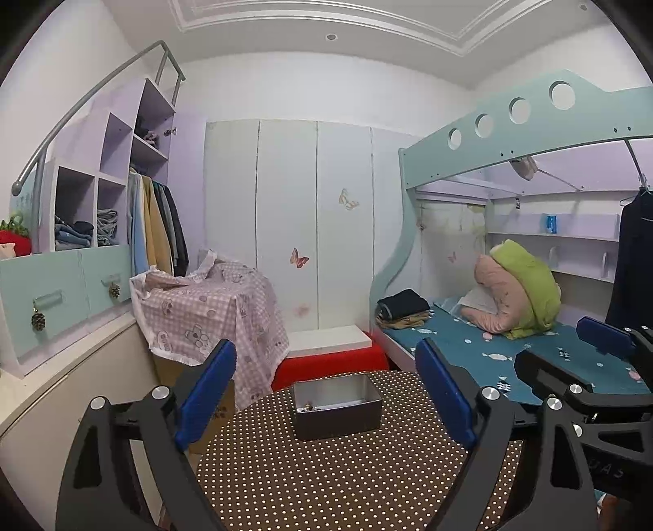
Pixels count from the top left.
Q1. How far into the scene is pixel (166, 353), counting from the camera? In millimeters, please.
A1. Approximately 812mm

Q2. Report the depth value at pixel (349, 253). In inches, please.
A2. Approximately 68.8in

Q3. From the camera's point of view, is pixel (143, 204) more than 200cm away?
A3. No

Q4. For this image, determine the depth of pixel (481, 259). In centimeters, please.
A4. Approximately 153.9cm

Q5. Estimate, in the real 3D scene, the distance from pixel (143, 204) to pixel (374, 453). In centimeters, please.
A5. Approximately 127.4cm

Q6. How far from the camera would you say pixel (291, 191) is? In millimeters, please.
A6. Approximately 1603mm

